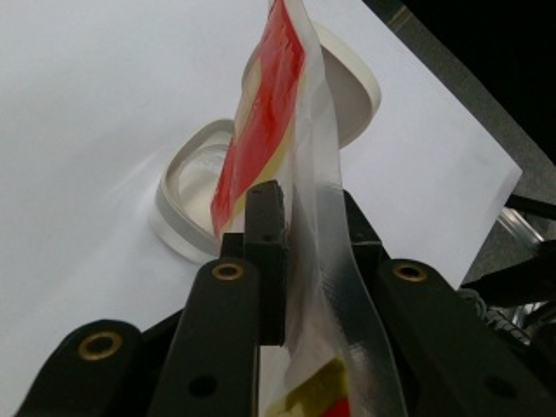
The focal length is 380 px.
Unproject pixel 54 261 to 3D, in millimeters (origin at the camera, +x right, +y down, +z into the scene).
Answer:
(-166, 39, 270)

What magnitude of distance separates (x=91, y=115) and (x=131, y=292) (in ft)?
0.492

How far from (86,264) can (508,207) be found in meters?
1.447

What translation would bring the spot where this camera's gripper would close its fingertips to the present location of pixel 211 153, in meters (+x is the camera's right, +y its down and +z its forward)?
(-0.049, -0.039, 0.143)

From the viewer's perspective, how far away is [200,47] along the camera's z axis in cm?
35.8

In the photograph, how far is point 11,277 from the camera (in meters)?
0.257

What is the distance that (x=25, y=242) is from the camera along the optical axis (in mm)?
266

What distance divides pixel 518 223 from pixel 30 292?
1509 mm

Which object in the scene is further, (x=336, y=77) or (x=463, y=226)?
(x=463, y=226)

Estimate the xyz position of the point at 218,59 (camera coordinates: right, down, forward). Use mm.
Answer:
(-58, -144, 361)

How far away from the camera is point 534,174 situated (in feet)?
4.751

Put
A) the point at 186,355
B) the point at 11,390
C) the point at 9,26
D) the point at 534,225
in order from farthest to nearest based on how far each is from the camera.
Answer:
the point at 534,225 → the point at 9,26 → the point at 11,390 → the point at 186,355

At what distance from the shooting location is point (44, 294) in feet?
0.861

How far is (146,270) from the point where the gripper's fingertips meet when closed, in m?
0.216

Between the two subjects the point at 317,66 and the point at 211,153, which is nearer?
the point at 317,66

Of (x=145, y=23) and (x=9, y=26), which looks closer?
(x=9, y=26)

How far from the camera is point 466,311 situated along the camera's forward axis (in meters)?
0.065

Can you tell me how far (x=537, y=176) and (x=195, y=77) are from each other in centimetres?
151.3

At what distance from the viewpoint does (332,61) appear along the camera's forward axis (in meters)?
0.183

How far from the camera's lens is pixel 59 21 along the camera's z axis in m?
0.313

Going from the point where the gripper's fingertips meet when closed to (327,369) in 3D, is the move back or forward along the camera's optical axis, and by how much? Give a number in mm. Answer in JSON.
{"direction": "back", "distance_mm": 41}

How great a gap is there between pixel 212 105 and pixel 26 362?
25.2 centimetres

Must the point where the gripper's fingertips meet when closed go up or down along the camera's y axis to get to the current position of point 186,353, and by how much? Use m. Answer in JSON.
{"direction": "down", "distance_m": 0.020}

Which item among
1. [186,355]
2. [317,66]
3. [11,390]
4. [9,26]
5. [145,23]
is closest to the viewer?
[186,355]

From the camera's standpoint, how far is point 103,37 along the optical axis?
1.064 feet

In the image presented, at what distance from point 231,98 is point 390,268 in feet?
1.021

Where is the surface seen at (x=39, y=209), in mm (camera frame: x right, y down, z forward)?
(-181, 1, 274)
